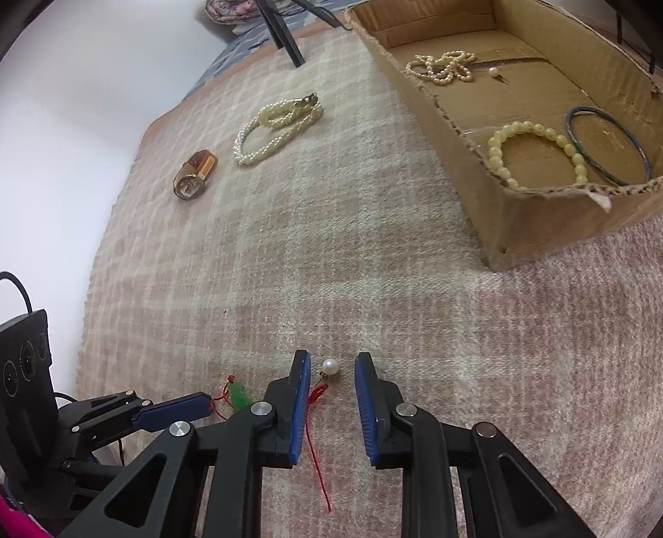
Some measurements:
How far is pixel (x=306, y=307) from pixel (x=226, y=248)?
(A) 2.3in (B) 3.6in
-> B
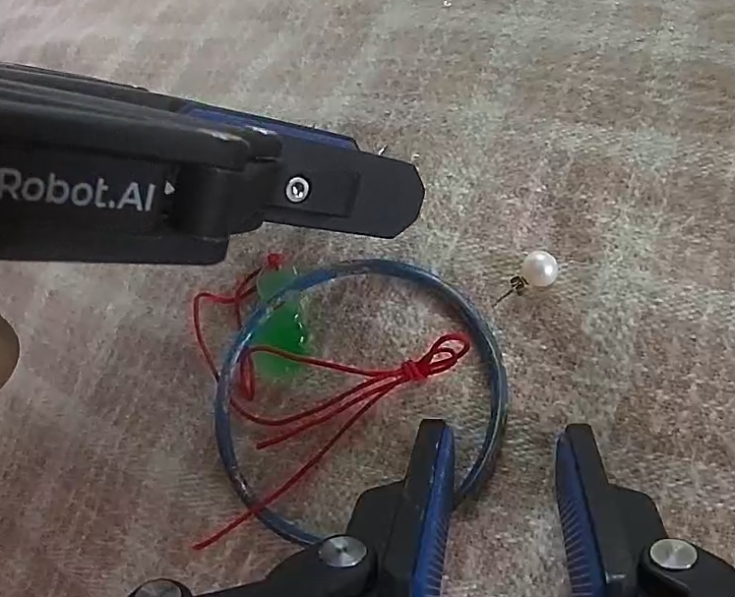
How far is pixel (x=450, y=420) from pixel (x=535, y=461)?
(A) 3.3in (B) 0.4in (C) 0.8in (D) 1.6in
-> C
